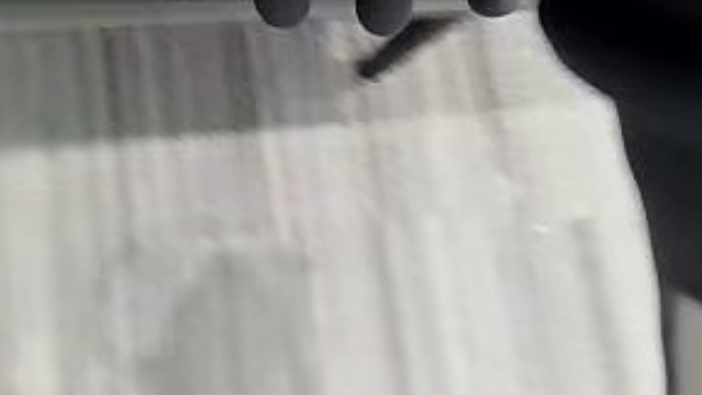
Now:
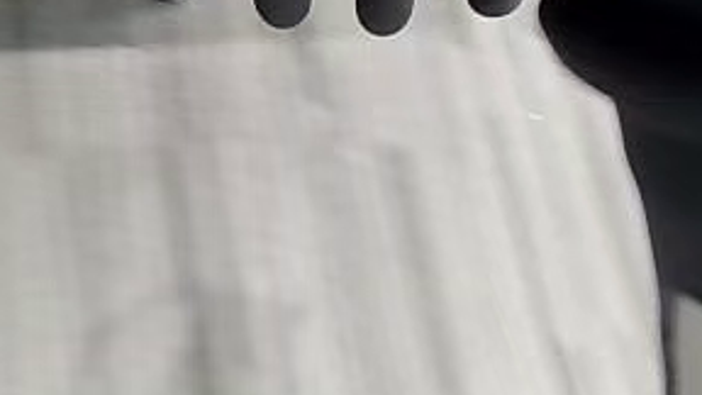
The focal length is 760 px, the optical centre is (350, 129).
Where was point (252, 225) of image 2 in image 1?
[481, 323]
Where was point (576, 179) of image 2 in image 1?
out of view
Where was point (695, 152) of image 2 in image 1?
on the gripper
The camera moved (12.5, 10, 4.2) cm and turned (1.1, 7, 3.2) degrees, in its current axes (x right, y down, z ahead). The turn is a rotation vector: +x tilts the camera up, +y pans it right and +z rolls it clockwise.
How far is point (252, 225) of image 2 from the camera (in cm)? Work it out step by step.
In image 1: (481, 323)
Lens distortion: small
With the camera's turn undone = (481, 323) rotated by (-1.1, -7, -3.2) degrees = (398, 331)
Shift in x = 398 - 252 = 146 px
Pixels from centre = 398 - 350 = 48 px
Depth = (focal length · move right - pixels from centre · move ahead) / shift = (760 · 12.5 - 48 · 4.2) / 146 = (9500 - 201.6) / 146 = 9298.4 / 146 = 63.7 cm
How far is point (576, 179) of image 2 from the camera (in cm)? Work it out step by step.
In image 1: out of view, so can't triangulate
Estimated depth ≈ 81.5 cm
